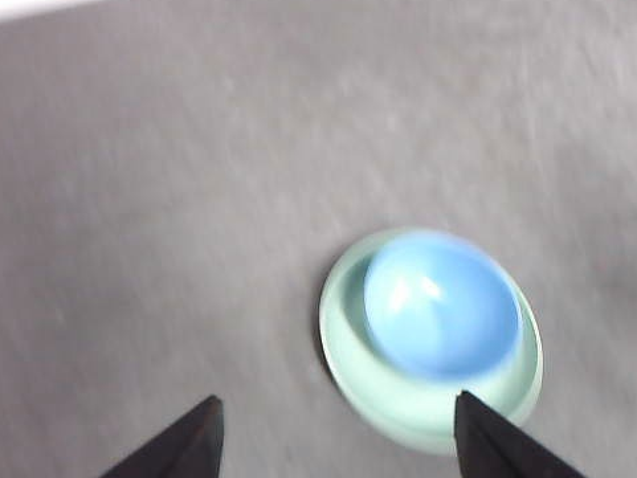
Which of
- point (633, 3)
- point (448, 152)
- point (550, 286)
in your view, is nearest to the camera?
point (550, 286)

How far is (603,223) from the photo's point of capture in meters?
0.654

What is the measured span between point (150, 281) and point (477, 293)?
0.939 feet

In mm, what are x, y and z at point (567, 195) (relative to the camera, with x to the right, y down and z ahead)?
(277, -49, 665)

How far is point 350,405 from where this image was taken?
1.617 ft

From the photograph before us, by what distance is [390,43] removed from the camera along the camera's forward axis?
2.421ft

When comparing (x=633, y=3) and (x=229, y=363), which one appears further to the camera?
(x=633, y=3)

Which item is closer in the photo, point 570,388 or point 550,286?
point 570,388

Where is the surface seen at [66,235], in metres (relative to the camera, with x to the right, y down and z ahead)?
(-0.215, -0.003, 0.527)

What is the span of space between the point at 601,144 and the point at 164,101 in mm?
504

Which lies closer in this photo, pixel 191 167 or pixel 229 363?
pixel 229 363

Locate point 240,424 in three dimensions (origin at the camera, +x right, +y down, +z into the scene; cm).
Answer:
(-6.1, 14.5, 46.8)

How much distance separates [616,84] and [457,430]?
0.796 m

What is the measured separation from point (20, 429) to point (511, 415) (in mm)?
390

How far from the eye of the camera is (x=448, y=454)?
0.487 m

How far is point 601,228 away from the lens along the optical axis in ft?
2.127

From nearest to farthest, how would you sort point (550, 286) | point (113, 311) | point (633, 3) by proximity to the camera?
point (113, 311) → point (550, 286) → point (633, 3)

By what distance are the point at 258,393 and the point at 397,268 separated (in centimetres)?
16.5

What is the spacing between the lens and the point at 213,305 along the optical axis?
51.8 cm

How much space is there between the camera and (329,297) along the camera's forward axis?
1.700 ft

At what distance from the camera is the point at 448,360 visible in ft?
1.702

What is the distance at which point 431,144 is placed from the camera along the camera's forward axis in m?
0.665

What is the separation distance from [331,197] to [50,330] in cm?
27.8
